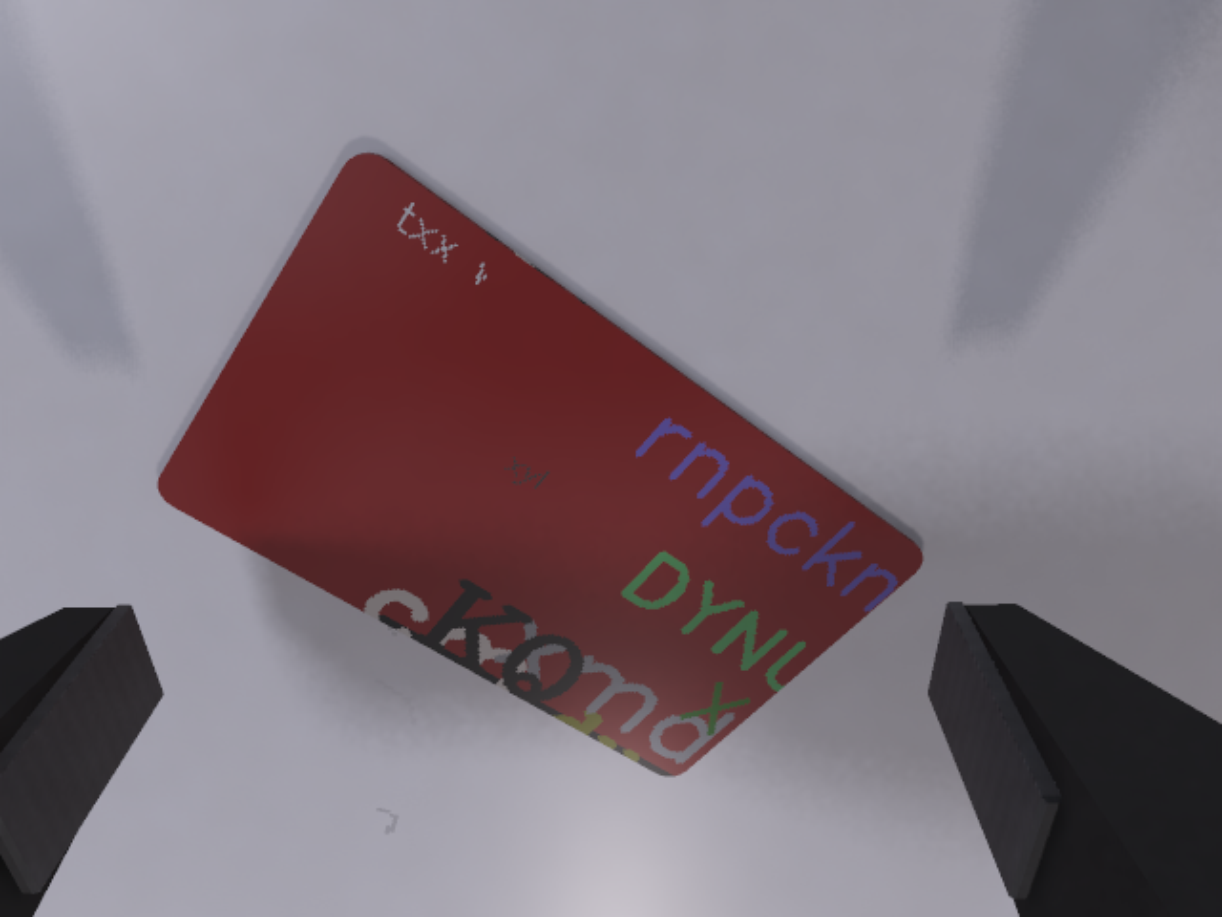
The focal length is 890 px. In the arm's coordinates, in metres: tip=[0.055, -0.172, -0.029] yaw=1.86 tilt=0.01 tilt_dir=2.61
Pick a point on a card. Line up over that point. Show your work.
Card: at (522, 482)
Where the gripper would land: (549, 557)
Offset right in the picture ~ -0.003 m
Offset up in the picture ~ 0.011 m
Picture right, in the arm's axes = (cos(yaw), sin(yaw)) = (cos(1.86), sin(1.86)) = (-0.285, 0.958)
Picture up, in the arm's axes = (-sin(yaw), cos(yaw)) = (-0.958, -0.285)
Move = offset right * picture right + offset up * picture up = -0.003 * (-0.285, 0.958) + 0.011 * (-0.958, -0.285) = (-0.010, -0.006) m
Goal = tip + move = (0.055, -0.172) + (-0.010, -0.006) = (0.045, -0.178) m
Length of the move = sqrt((-0.010)**2 + (-0.006)**2) = 0.012 m
Lined up before the move (within 0.02 m)? 0.012 < 0.02, so yes
